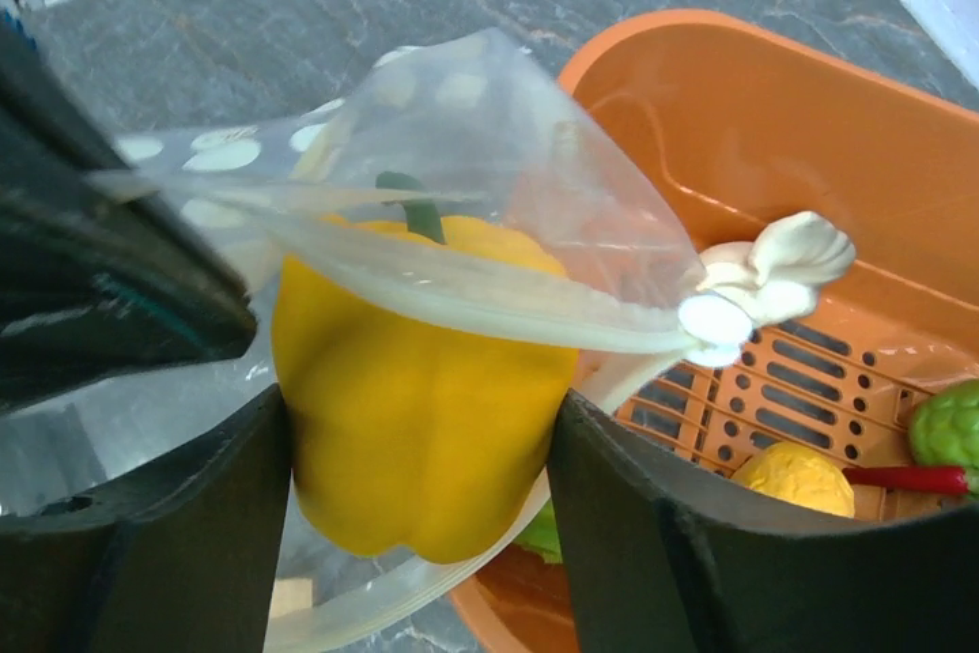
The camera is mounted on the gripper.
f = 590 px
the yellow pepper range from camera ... 111 millimeters
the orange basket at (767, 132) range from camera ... 294 millimeters
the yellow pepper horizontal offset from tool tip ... 1 millimeter to the right
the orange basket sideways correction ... 173 millimeters to the right
